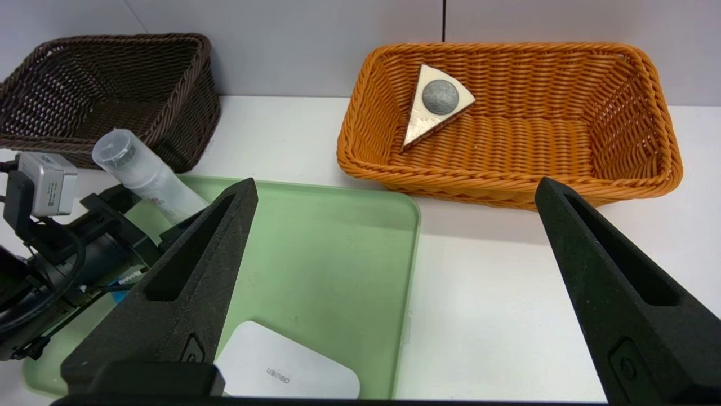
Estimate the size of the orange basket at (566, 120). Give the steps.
True size ~ 29.6 cm
Edges: (342, 126), (671, 125)
Size in pixels = sqrt((671 - 342)**2 + (126 - 125)**2) = 329 px
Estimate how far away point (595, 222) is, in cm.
9.5
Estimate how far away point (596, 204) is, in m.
0.35
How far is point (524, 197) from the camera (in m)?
0.36
